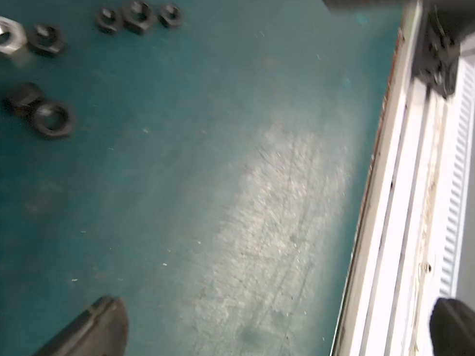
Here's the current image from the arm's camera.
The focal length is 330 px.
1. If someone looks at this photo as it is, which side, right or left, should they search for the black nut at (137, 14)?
left
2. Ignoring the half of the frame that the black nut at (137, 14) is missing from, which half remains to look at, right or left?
left
